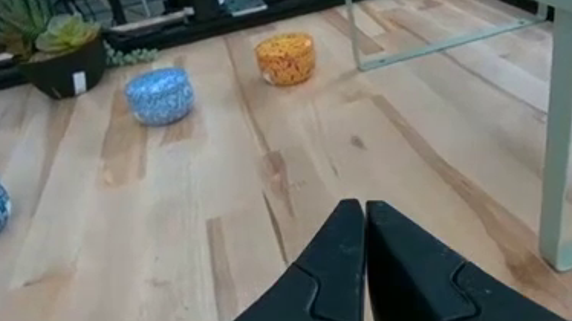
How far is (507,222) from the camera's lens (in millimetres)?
290

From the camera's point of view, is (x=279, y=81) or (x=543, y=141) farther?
(x=279, y=81)

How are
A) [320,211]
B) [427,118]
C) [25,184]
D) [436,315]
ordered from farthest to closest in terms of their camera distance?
[25,184], [427,118], [320,211], [436,315]

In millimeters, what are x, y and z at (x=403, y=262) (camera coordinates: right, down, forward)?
(18, 16, 76)

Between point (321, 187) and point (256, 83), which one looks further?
point (256, 83)

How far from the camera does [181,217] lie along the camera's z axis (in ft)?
1.184

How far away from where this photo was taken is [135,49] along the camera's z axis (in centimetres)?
69.1

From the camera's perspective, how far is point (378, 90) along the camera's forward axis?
18.45 inches

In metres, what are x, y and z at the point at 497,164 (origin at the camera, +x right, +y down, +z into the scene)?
(0.149, 0.003, 0.338)

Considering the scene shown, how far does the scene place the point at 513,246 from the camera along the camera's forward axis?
0.894 ft

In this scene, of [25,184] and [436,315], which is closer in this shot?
[436,315]

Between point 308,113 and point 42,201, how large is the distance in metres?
0.234

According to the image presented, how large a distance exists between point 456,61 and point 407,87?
0.072 metres

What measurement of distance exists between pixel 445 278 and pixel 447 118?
35.6 centimetres

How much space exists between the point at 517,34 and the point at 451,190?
286mm

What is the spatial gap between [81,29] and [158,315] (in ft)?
1.422

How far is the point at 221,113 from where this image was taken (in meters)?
0.492

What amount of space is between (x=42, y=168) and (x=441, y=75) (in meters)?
0.383

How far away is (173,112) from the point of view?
48.7 centimetres

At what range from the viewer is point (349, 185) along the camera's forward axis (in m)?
0.353

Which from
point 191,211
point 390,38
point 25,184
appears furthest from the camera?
point 390,38

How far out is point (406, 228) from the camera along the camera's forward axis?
89 millimetres

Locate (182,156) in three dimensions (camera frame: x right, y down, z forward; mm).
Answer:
(-88, -4, 436)
